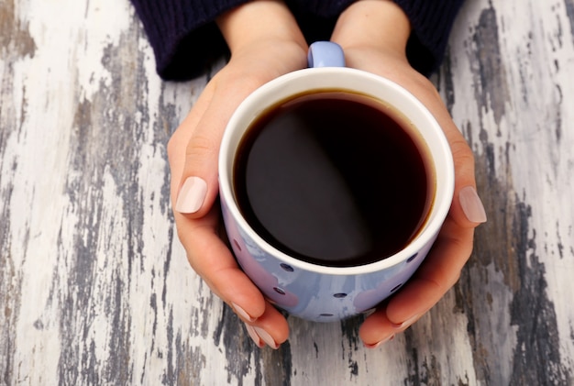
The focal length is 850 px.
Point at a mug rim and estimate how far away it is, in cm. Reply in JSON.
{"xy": [336, 83], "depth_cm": 34.4}
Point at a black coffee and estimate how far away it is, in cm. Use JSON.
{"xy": [333, 179], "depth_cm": 34.6}
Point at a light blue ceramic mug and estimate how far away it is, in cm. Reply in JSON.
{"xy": [326, 279], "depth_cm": 31.1}
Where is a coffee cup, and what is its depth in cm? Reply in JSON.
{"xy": [332, 188], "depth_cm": 34.4}
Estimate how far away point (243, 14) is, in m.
0.456
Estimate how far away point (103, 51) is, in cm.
48.4
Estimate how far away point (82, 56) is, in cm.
48.3
